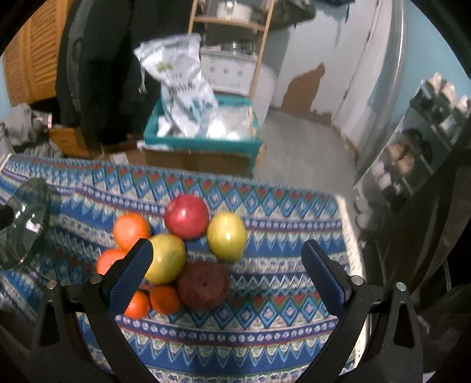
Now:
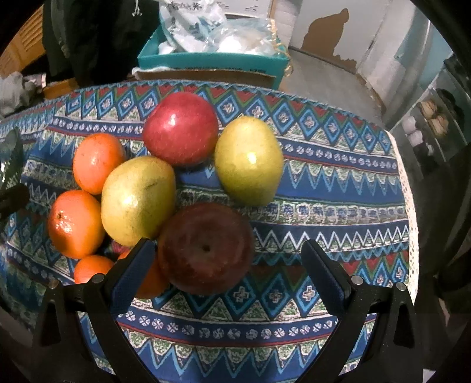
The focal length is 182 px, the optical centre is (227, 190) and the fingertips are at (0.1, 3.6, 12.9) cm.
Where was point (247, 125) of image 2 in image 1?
[225, 218]
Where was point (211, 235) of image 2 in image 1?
[206, 278]
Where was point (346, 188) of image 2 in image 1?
[295, 246]
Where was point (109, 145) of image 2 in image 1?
[141, 223]
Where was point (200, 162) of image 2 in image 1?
[198, 237]
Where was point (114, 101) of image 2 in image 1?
[133, 182]
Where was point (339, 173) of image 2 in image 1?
[290, 236]
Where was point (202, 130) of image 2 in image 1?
[200, 221]
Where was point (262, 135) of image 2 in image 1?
[234, 224]
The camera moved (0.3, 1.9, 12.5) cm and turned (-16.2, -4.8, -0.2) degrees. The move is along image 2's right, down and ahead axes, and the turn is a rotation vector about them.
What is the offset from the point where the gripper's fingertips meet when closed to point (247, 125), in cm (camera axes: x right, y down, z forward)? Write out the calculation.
In image 1: (225, 218)
Lens distortion: too large to triangulate
Estimated depth: about 14.3 cm
Right of the camera: about 1.6 cm
Down from the camera: about -5.4 cm
Offset = (right, down, depth) - fingertips = (1.6, -5.4, 14.3) - (0.1, 3.6, 12.9) = (1.5, -9.0, 1.4) cm
If I closed now, would that point be between the fingertips? no
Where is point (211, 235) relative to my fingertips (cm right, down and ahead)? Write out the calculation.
In image 1: (206, 278)
Lens distortion: too large to triangulate
Estimated depth: about 11.6 cm
Right of the camera = (x - centre x) * depth / focal length = (211 - 227) * 11.6 / 182 = -1.0 cm
Down from the camera = (y - centre y) * depth / focal length = (235 - 190) * 11.6 / 182 = 2.9 cm
Offset = (right, down, depth) - fingertips = (-1.0, 2.9, 11.6) - (0.1, 3.6, 12.9) = (-1.1, -0.7, -1.3) cm
If I closed now, would that point be between the fingertips? maybe
